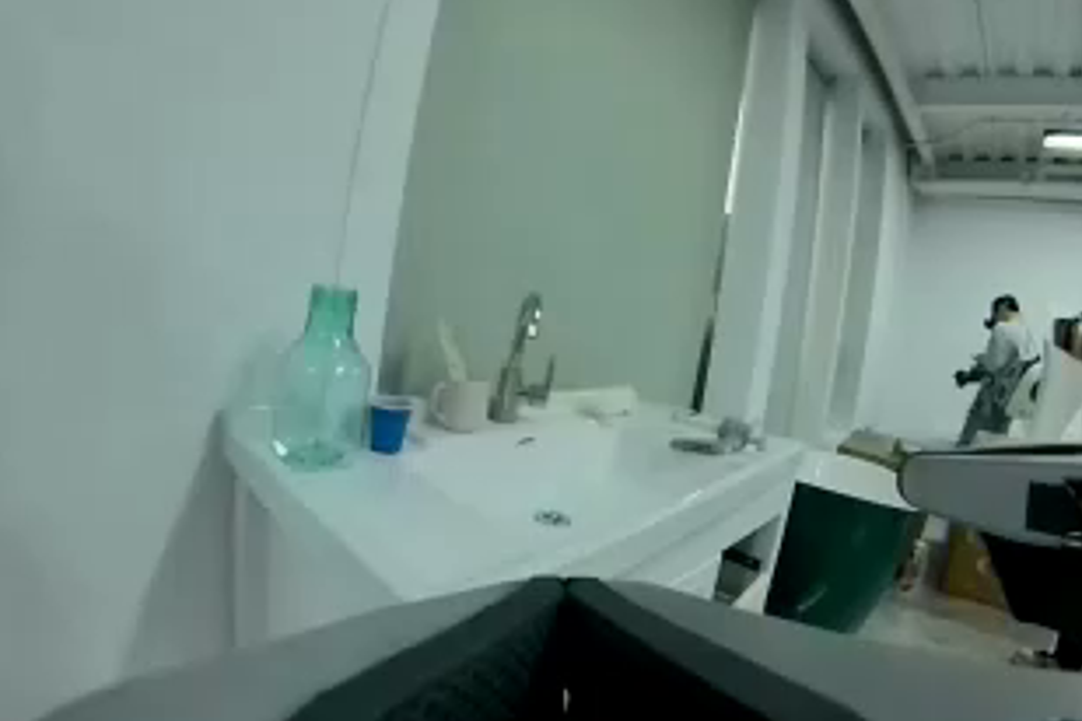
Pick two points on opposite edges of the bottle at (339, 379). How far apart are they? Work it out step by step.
Actual size ~ 12.0 cm
Opposite edges: (281, 371), (371, 384)
Apparent size = sqrt((371 - 281)**2 + (384 - 371)**2) = 91 px
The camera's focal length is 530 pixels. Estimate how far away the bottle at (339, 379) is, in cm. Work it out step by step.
Distance = focal length * actual size / apparent size = 530 * 12.0 / 91 = 69.9 cm
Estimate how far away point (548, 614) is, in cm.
9.3
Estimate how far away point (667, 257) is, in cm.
172.5
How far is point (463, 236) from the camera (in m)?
1.109
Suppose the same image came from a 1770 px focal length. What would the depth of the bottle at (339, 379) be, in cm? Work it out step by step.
Distance = focal length * actual size / apparent size = 1770 * 12.0 / 91 = 233.4 cm
